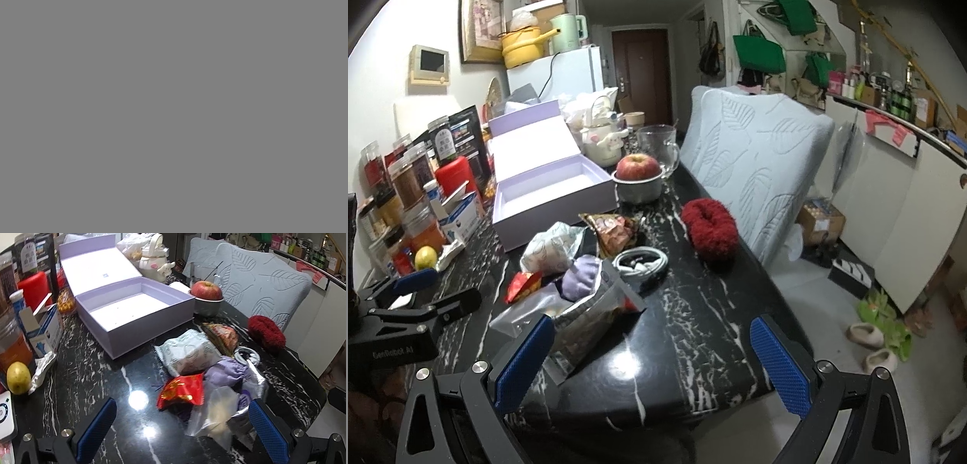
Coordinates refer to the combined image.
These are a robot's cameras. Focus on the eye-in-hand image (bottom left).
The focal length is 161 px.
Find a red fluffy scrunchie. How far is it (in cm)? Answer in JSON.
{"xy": [266, 331], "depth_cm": 30.7}
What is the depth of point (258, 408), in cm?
9.2
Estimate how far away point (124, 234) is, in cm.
85.5
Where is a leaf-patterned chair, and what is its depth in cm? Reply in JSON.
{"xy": [254, 284], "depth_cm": 51.6}
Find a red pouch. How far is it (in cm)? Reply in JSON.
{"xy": [181, 392], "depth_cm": 18.6}
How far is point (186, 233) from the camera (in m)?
2.072
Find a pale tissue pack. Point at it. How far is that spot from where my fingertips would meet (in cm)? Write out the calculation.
Where the fingertips would meet: pixel (180, 393), depth ≈ 13.1 cm
Pale tissue pack: pixel (189, 355), depth ≈ 21.8 cm
Forward = object depth - fingertip depth = 21.8 - 13.1 = 8.7 cm
Right of the fingertips ≈ 1.2 cm
Down from the fingertips ≈ -3.0 cm
Straight-line distance = sqrt(forward^2 + right^2 + down^2) = sqrt(8.7^2 + 1.2^2 + (-3.0)^2) = 9.3 cm
